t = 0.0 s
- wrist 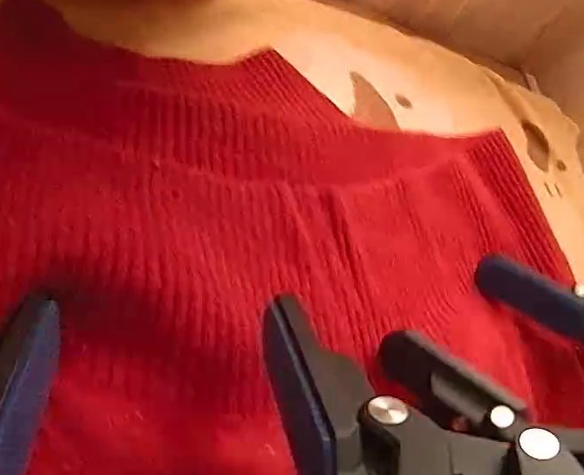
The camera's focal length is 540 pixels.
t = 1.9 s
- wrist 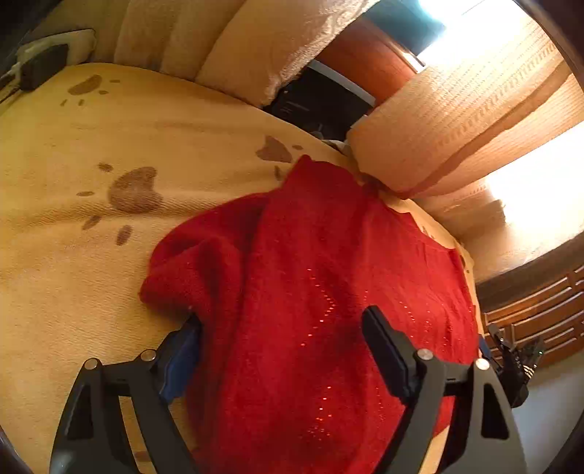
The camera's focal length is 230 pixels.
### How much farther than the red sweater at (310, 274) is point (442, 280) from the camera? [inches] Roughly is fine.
5

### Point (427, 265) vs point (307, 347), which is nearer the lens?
point (307, 347)

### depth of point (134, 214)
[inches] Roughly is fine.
5

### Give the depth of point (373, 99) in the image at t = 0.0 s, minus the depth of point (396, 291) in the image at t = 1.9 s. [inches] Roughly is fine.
3

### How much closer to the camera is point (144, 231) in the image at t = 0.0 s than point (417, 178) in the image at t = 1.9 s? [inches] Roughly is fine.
3

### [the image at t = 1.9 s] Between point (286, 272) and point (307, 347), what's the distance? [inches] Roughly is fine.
2

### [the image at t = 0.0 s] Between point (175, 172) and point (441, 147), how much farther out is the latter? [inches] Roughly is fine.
4

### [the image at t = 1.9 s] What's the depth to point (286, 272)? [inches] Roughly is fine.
5

